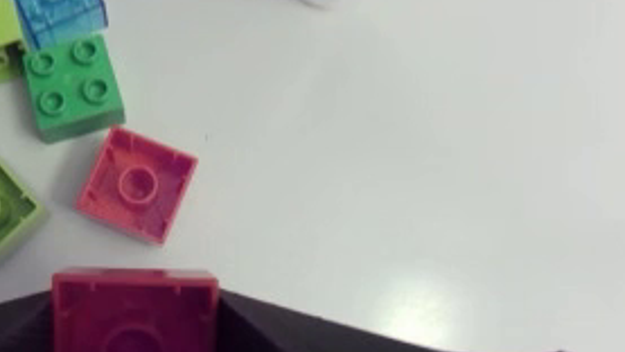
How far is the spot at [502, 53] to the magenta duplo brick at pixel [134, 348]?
0.234m
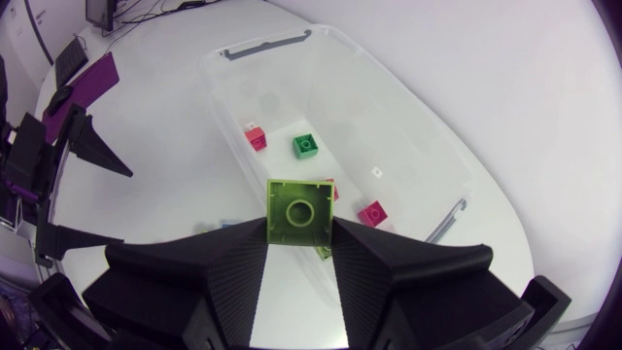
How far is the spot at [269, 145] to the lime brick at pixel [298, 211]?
0.274m
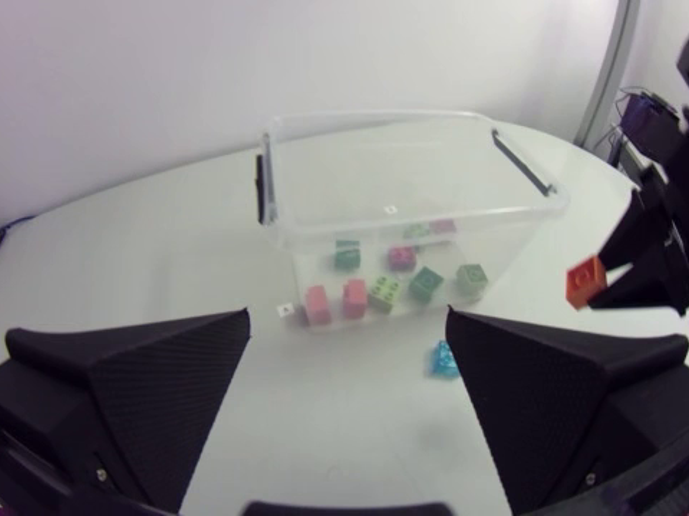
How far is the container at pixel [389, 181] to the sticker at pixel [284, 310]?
0.205m
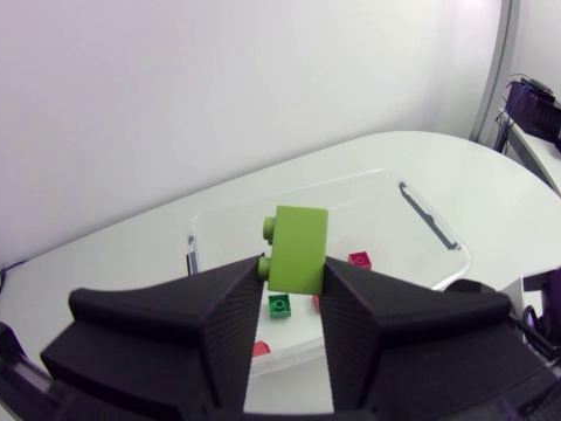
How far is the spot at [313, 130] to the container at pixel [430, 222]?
0.448m
